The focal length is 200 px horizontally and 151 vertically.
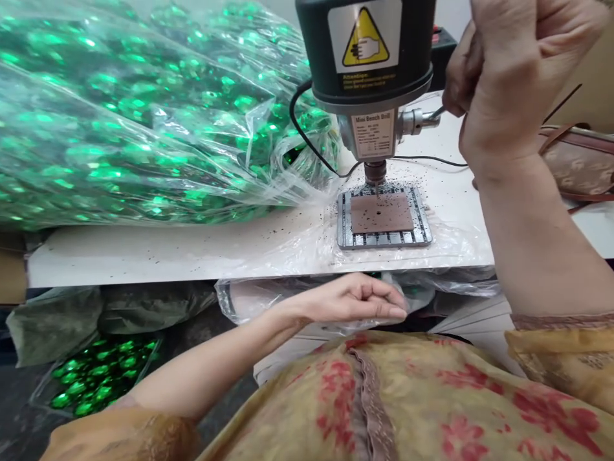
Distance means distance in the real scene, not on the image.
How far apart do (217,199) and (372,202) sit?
0.27 metres

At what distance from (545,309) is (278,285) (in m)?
0.45

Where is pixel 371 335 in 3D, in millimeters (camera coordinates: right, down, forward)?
(108, 231, 322)

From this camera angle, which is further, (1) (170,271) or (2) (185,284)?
(2) (185,284)

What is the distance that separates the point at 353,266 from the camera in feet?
1.18

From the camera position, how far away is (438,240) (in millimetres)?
331

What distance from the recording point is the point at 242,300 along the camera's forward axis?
50.9cm

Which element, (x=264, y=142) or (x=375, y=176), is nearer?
(x=375, y=176)

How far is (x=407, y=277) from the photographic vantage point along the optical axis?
385 mm

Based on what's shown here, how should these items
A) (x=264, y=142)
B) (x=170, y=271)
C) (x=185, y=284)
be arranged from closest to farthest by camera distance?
(x=264, y=142) < (x=170, y=271) < (x=185, y=284)

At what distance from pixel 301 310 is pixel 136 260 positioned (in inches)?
20.55

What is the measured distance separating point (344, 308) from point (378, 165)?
0.22 m

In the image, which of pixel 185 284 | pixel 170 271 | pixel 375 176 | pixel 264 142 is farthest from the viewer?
pixel 185 284

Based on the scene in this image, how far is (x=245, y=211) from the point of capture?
416 mm

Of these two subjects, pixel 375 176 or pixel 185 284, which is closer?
pixel 375 176

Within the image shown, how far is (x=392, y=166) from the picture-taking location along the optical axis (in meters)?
0.47

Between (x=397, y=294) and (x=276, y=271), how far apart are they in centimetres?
24.4

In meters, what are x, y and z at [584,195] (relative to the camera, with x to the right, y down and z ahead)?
(0.476, -0.080, 0.267)

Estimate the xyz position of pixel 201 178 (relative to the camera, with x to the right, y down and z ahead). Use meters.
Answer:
(-0.139, -0.094, 0.305)

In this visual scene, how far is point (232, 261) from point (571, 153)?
2.215ft

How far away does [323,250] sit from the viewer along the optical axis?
1.287 ft

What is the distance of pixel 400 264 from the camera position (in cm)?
33.2

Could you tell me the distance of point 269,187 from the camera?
363mm
